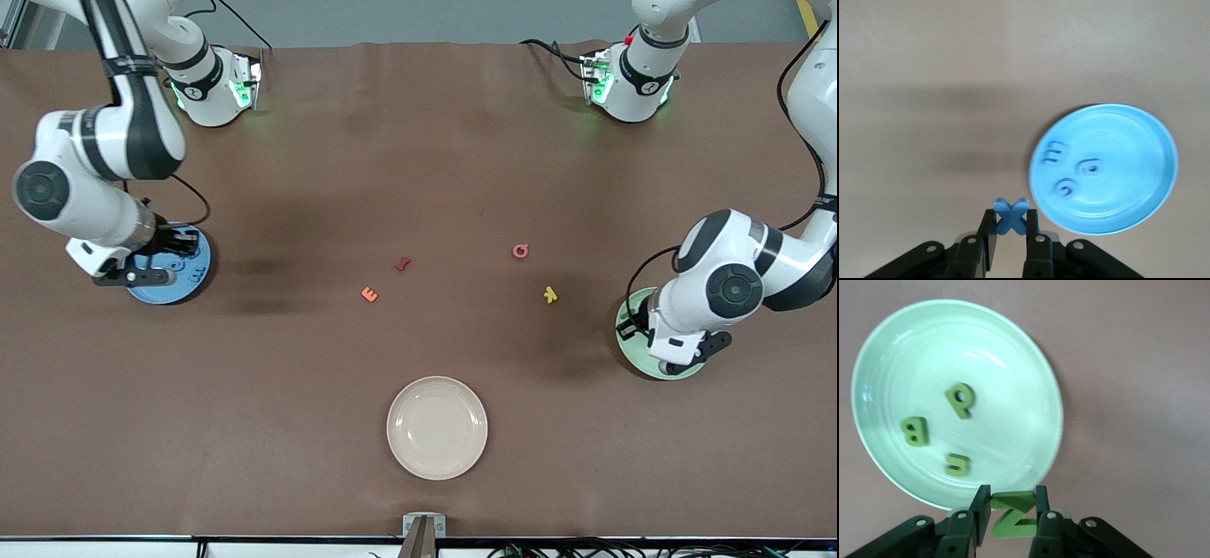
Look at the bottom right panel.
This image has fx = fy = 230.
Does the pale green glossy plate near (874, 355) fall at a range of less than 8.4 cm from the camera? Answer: No.
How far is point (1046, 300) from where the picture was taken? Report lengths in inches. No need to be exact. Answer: 8
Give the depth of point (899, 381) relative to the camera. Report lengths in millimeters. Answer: 223
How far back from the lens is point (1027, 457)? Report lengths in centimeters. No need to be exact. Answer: 22
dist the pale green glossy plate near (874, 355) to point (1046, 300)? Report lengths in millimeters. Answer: 164
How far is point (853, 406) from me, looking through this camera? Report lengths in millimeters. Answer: 213
